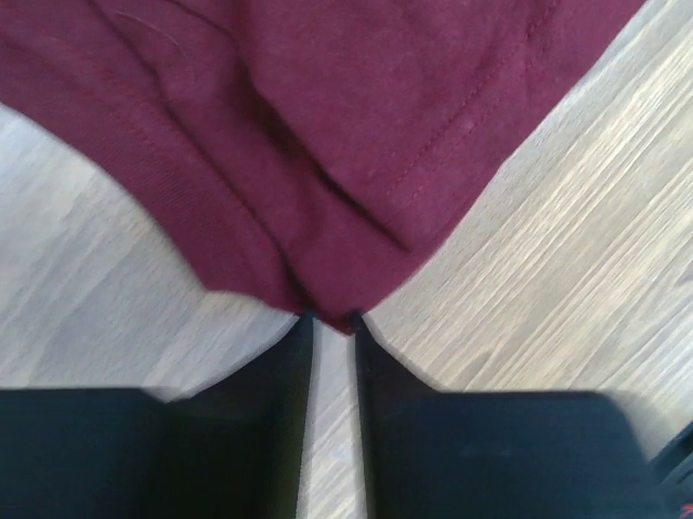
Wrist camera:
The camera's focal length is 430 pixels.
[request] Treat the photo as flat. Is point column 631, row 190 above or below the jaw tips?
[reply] Above
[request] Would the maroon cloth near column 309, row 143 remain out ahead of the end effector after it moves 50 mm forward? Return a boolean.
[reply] False
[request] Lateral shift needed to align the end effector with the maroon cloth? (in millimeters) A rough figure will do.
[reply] Left 7 mm
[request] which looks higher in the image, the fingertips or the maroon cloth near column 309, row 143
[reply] The maroon cloth near column 309, row 143
